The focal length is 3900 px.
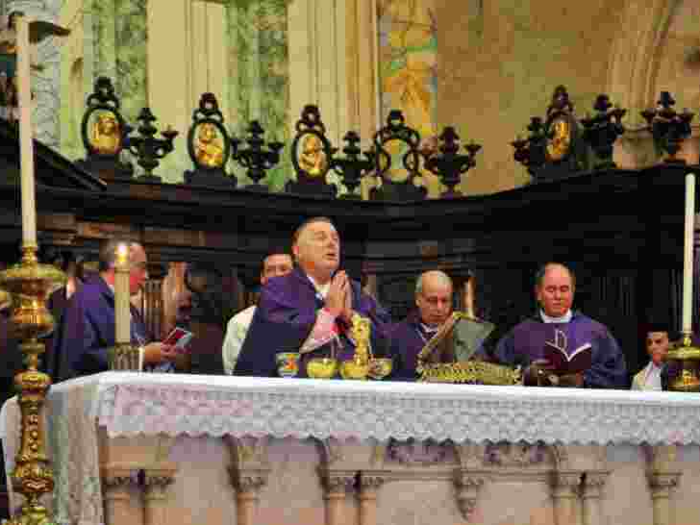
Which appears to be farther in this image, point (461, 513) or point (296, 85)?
point (296, 85)

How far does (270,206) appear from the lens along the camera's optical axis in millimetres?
24707

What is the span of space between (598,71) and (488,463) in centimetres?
1401

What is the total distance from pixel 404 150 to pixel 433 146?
1.37 ft

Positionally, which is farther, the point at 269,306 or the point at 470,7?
the point at 470,7

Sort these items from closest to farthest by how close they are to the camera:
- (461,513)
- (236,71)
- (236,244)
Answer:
(461,513)
(236,244)
(236,71)

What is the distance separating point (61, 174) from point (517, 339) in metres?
3.98

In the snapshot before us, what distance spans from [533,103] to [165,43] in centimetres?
284

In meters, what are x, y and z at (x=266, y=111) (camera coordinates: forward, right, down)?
(29.43, -0.63, -1.14)

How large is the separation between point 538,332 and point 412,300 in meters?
6.73

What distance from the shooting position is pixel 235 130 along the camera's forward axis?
95.3 ft

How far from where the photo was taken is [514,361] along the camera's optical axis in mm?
18854

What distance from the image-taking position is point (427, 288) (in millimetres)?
18139

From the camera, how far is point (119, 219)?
23713mm

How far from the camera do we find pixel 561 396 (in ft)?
49.0

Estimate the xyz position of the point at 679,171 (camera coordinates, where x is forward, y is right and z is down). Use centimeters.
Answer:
(2433, 206, -57)

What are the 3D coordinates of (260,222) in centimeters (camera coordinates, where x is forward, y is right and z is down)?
(2480, -57, -25)

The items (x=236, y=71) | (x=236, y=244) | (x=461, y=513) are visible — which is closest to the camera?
(x=461, y=513)

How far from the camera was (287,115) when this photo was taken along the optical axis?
2960cm

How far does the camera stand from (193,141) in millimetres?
25132

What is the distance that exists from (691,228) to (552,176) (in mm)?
9799

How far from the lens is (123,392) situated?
12786 millimetres
